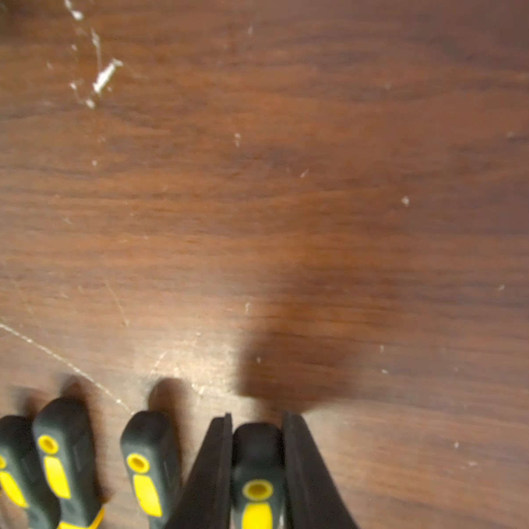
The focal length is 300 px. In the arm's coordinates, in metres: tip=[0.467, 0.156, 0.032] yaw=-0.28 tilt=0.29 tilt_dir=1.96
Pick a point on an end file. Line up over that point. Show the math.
End file: pixel (257, 482)
Spot straight below the gripper: (257, 438)
Error right in the picture ≈ 0.002 m
Error up in the picture ≈ 0.005 m, ignoring height (the point only appears below the landing spot because of the viewpoint)
Picture right, in the arm's axes = (cos(yaw), sin(yaw)) = (cos(-0.28), sin(-0.28)) = (0.961, -0.276)
Picture up, in the arm's axes = (-sin(yaw), cos(yaw)) = (0.276, 0.961)
Move = error right * picture right + error up * picture up = 0.002 * (0.961, -0.276) + 0.005 * (0.276, 0.961) = (0.003, 0.004) m
Target = tip + move = (0.467, 0.156) + (0.003, 0.004) = (0.470, 0.160) m
Length of the move = sqrt(0.003^2 + 0.004^2) = 0.005 m
Lined up before the move (within 0.02 m)? 0.005 < 0.02, so yes
